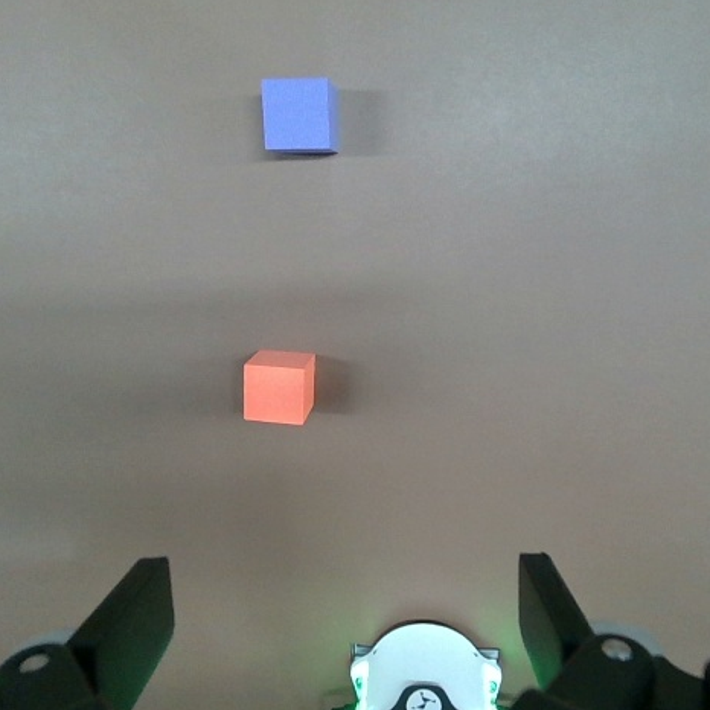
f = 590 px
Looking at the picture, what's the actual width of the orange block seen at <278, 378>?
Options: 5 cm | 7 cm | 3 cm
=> 7 cm
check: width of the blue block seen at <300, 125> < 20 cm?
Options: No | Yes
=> Yes
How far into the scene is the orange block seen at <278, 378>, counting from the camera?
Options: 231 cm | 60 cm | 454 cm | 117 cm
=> 60 cm
